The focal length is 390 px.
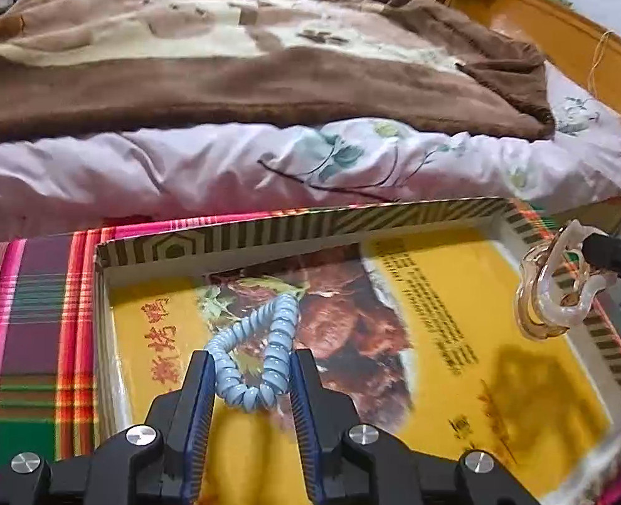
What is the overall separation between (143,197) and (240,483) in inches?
13.05

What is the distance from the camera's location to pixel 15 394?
0.476ft

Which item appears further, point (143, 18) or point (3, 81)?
point (143, 18)

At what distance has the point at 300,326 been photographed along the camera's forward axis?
21.3 centimetres

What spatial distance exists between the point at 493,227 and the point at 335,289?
0.590ft

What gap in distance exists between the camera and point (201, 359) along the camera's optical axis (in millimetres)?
108

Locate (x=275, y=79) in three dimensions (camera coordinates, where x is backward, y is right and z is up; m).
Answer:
(-0.583, -0.051, 0.281)

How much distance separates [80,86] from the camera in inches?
17.61

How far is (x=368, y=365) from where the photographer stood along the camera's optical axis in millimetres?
203

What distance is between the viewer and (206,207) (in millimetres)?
415

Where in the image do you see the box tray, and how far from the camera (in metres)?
[146, 255], 0.201 metres

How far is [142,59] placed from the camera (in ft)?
1.817

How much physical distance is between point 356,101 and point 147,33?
0.446 meters

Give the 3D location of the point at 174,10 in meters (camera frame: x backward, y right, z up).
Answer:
(-0.731, -0.296, 0.572)

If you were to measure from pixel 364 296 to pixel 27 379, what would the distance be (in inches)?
7.95

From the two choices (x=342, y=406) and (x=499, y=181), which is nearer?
(x=342, y=406)

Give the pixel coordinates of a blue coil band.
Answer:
(256, 355)

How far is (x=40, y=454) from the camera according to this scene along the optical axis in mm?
130

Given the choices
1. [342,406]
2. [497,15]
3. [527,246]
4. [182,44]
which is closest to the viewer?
[342,406]

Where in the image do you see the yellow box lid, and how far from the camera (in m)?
(447, 324), 0.237 m
